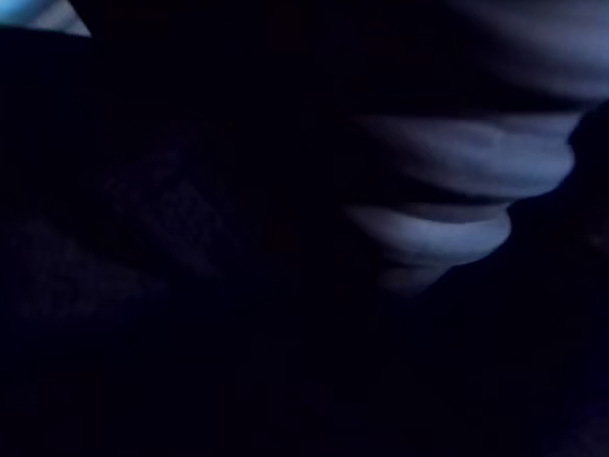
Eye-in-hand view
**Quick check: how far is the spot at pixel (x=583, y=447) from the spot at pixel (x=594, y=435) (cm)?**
Approximately 0.3 cm

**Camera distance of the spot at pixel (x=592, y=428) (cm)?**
Approximately 6.5 cm

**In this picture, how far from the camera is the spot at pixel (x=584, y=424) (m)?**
Approximately 0.062 m

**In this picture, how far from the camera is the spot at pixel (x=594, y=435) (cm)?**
Approximately 6.5 cm

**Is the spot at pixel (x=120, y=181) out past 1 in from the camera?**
Yes

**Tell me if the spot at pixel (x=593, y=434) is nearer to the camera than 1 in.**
No

